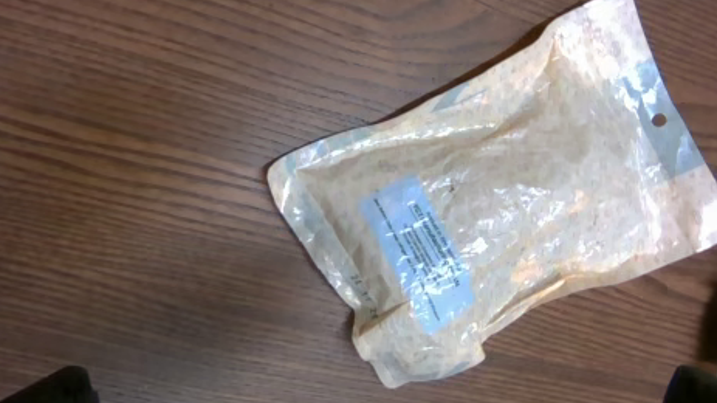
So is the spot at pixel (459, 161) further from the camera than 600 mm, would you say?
nope

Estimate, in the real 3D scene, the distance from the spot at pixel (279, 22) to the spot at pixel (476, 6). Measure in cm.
11

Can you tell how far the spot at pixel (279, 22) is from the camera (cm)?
26

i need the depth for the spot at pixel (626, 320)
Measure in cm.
32

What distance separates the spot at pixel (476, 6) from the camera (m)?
0.29

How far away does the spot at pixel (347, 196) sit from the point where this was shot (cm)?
26

